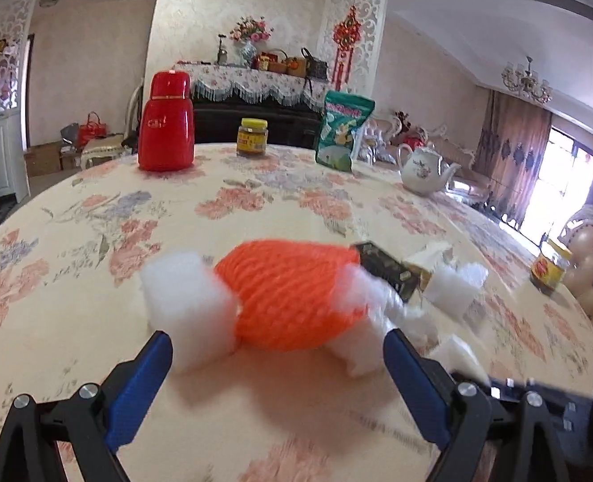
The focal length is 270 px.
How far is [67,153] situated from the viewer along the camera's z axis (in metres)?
2.540

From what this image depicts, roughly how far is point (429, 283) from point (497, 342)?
0.124m

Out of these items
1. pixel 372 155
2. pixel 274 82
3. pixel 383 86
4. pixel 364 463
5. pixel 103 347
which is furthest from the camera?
pixel 383 86

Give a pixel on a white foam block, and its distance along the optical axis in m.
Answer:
(191, 305), 0.159 m

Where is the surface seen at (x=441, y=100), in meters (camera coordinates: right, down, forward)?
(2.442, -2.379, 3.707)

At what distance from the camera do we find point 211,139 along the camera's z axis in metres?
2.123

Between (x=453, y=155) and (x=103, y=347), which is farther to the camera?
(x=453, y=155)

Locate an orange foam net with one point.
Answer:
(293,296)

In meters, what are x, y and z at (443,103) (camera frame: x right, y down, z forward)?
(2.520, -2.368, 3.758)

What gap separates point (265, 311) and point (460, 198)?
14.274ft

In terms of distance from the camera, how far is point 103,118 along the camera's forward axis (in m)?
2.771

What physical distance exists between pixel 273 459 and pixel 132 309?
175 mm

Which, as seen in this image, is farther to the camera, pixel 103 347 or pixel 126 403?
pixel 103 347

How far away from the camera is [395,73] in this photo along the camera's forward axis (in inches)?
124.00

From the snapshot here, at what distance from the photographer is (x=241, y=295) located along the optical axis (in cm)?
16.9

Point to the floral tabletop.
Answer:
[79, 242]

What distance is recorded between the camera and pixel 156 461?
108 millimetres

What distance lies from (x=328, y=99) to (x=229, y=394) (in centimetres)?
84.2

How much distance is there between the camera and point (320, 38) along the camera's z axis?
2438mm

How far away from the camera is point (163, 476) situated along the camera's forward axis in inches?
3.96
